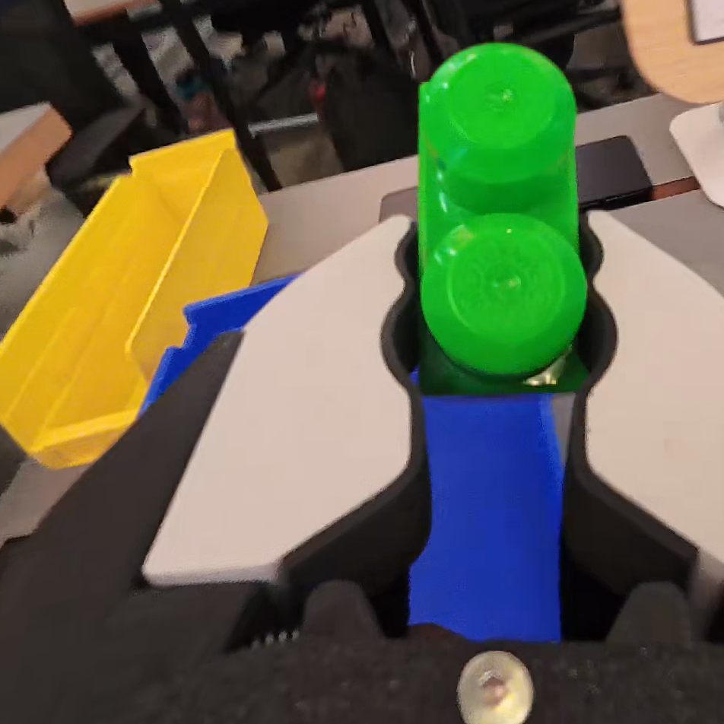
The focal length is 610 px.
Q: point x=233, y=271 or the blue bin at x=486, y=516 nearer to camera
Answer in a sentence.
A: Depth-wise, of point x=233, y=271 and the blue bin at x=486, y=516, the nearer is the blue bin at x=486, y=516.
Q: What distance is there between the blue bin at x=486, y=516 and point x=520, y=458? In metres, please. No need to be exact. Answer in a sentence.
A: The segment joining the blue bin at x=486, y=516 and point x=520, y=458 has a length of 0.04 m.
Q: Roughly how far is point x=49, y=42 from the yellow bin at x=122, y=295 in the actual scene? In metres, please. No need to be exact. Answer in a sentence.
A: The direct distance between point x=49, y=42 and the yellow bin at x=122, y=295 works out to 0.96 m.
